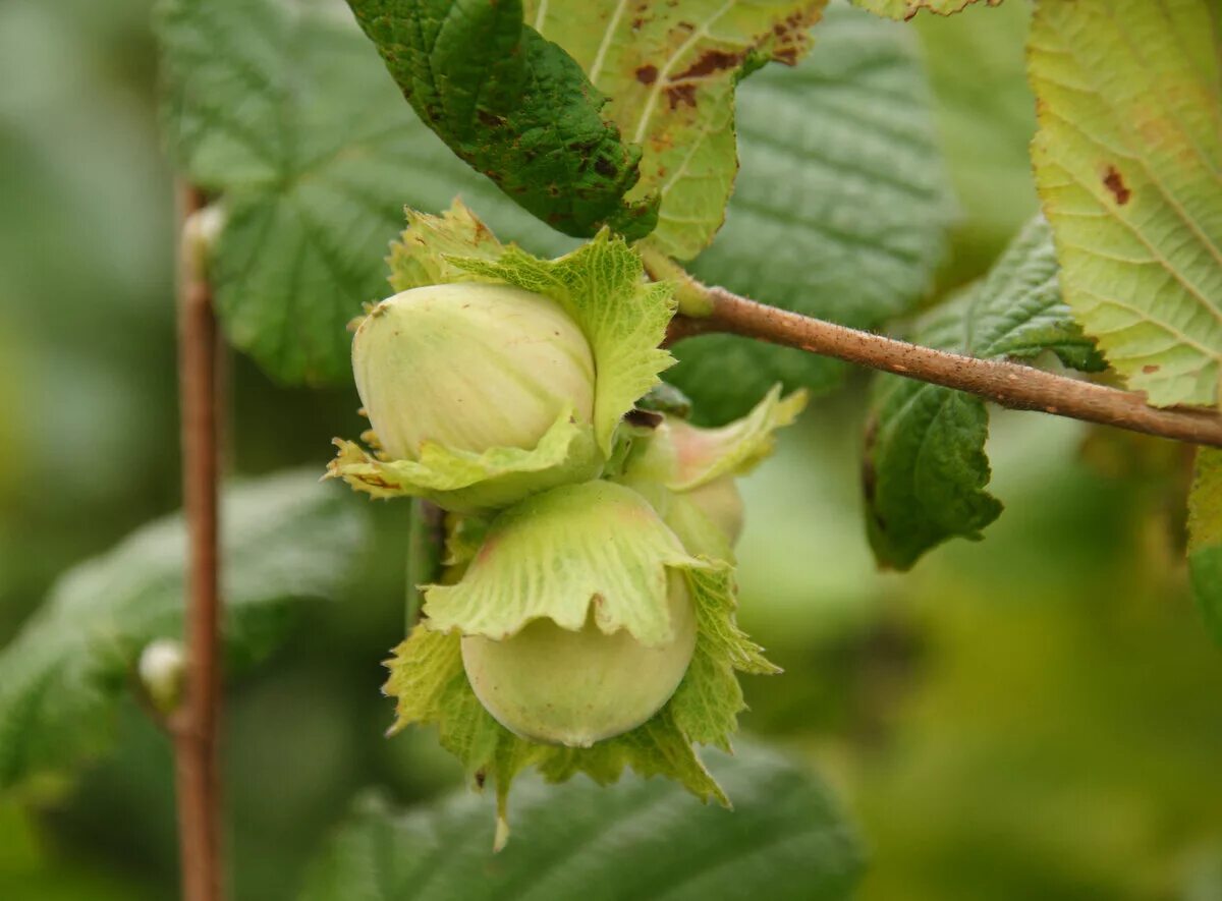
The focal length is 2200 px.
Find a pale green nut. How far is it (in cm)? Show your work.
Position in the image: (469, 369)
Edge pixels: (352, 369), (592, 367)
Apparent size = √((592 - 352)² + (369 - 367)²) = 240 px
True size ≈ 1.7 cm
Distance from the camera = focal length × true size / apparent size = 2200 × 1.7 / 240 = 15.6 cm
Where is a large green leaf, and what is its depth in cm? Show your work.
Position in the image: (606, 845)
Edge pixels: (318, 859), (850, 831)
Apparent size = √((850 - 318)² + (859 - 831)²) = 533 px
True size ≈ 5.7 cm
Distance from the camera = focal length × true size / apparent size = 2200 × 5.7 / 533 = 23.5 cm
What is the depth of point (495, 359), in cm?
15.1
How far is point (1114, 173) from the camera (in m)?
0.16
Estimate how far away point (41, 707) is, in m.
0.25
